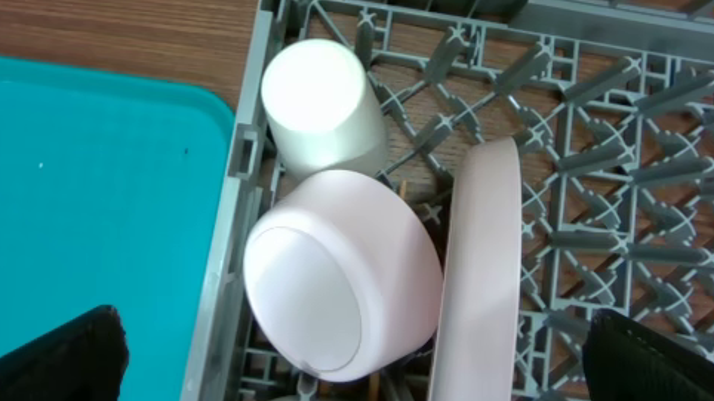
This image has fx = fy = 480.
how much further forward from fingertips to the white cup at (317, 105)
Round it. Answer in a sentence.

Along the tool axis, the white cup at (317, 105) sits beyond the tool tip by 18 cm.

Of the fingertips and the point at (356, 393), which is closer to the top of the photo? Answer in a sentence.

The fingertips are closer to the top edge than the point at (356, 393).

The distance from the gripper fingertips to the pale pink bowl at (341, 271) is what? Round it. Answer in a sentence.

Right now, the pale pink bowl at (341, 271) is 15 cm from the gripper tips.

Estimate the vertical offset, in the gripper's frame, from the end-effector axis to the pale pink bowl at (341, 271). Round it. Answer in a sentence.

The up/down offset of the pale pink bowl at (341, 271) from the tool axis, in the gripper's own frame, is 8 cm down.

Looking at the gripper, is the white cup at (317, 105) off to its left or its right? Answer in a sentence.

The white cup at (317, 105) is positioned to the gripper's left.

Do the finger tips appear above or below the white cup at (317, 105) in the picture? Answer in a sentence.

The finger tips appear below the white cup at (317, 105) in the picture.

